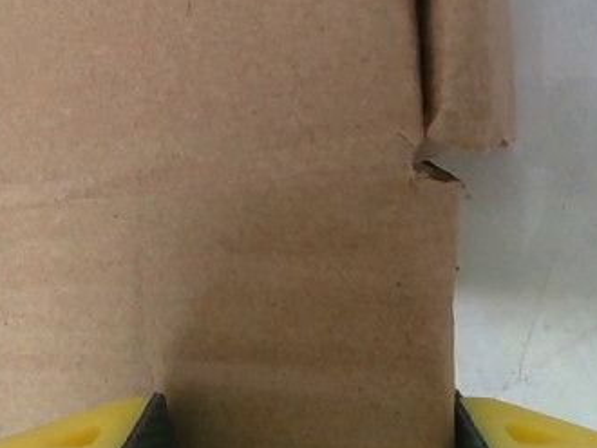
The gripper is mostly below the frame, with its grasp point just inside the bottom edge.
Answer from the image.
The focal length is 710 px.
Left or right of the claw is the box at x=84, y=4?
left

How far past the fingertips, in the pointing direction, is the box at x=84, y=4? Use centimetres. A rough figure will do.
4 cm

